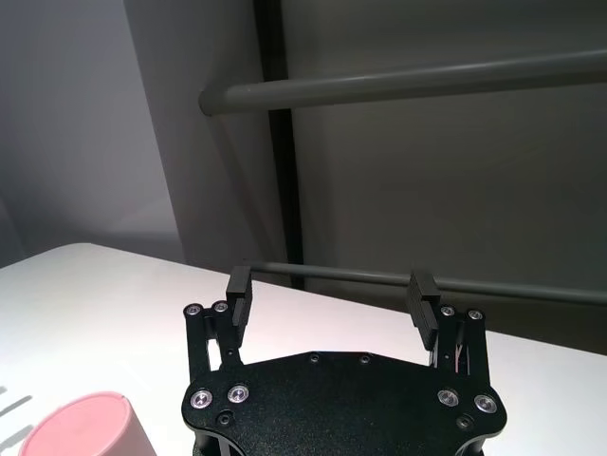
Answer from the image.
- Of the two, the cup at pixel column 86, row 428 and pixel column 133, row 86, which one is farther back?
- pixel column 133, row 86
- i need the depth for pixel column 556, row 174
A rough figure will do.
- 0.68 meters
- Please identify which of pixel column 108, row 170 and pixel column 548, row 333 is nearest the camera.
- pixel column 108, row 170
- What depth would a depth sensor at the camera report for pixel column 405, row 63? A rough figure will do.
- 0.72 meters
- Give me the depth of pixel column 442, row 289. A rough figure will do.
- 0.66 meters
